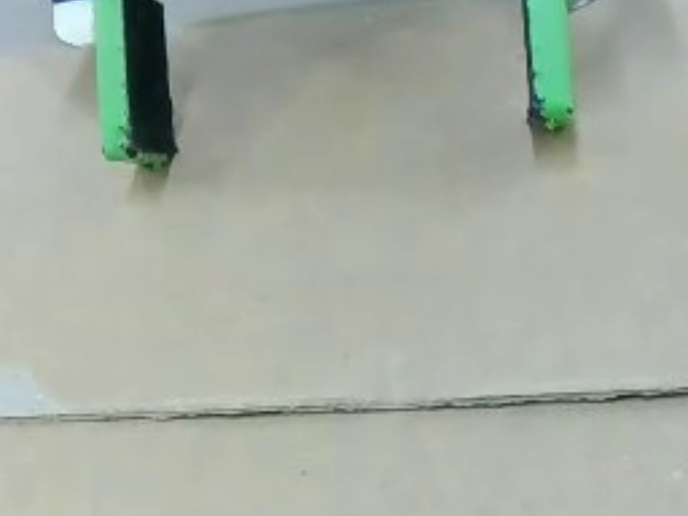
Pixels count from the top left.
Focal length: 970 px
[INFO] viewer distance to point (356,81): 232 millimetres
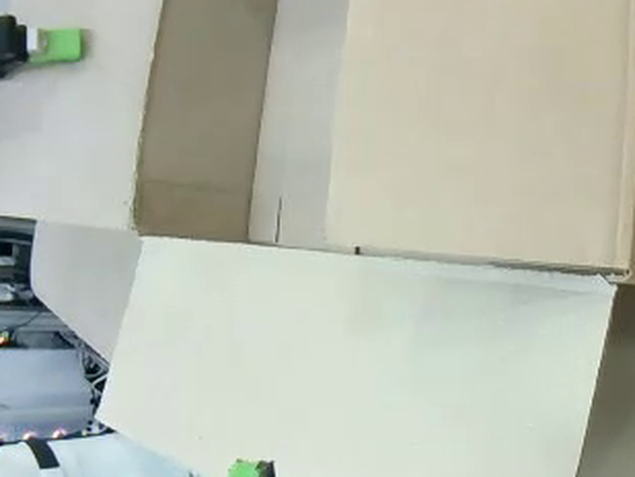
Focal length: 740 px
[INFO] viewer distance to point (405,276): 334 millimetres
